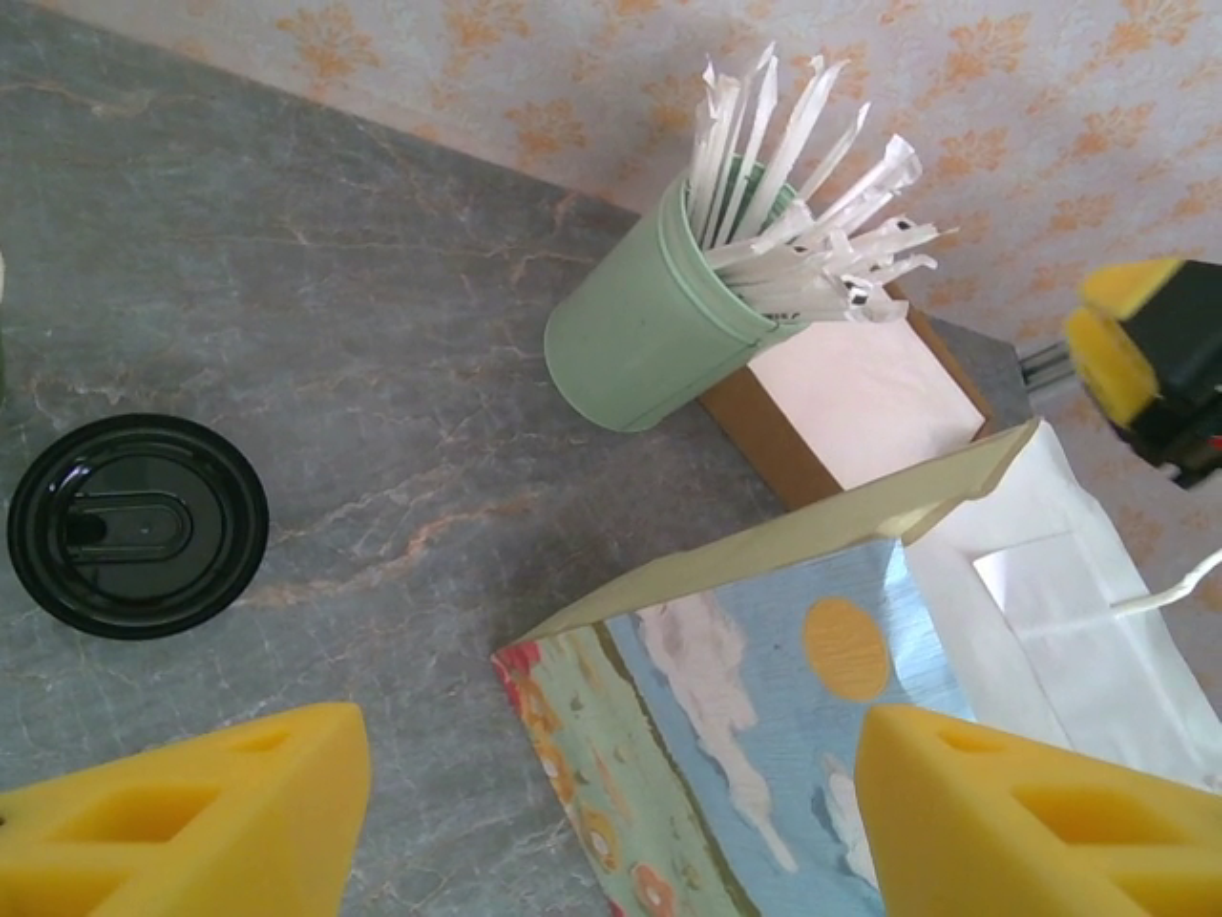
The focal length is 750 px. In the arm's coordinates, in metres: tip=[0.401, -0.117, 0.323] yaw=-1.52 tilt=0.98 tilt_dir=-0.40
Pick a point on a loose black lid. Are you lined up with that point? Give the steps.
Loose black lid: at (134, 526)
Going straight down, the gripper lands at: (249, 766)
Gap right in the image ≈ -0.064 m
Gap up in the image ≈ 0.090 m
Image right, in the arm's axes = (cos(yaw), sin(yaw)) = (cos(-1.52), sin(-1.52)) = (0.051, -0.999)
Image up, in the arm's axes = (-sin(yaw), cos(yaw)) = (0.999, 0.051)
Move = gap right · image right + gap up · image up = -0.064 · (0.051, -0.999) + 0.090 · (0.999, 0.051) = (0.087, 0.069) m
New position = tip + move = (0.401, -0.117) + (0.087, 0.069) = (0.488, -0.048) m
Length of the move = √(0.087² + 0.069²) = 0.111 m
Lined up (within 0.02 m)? 0.111 ≥ 0.02, so no
